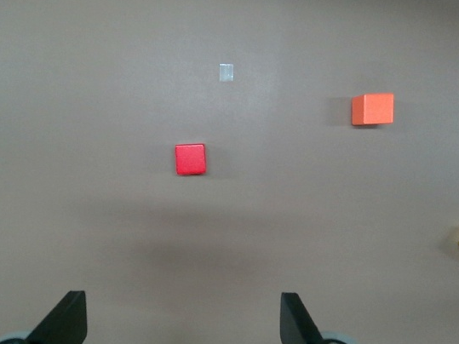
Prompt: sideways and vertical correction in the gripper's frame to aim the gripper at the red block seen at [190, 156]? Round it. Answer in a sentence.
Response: It's 2 centimeters to the left and 6 centimeters up.

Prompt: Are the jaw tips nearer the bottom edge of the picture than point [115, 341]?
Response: No.

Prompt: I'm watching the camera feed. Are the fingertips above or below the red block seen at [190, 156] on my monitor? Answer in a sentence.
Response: In the photo, the fingertips are below the red block seen at [190, 156].

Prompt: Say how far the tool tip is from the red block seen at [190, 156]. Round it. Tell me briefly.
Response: 40 centimeters, roughly.

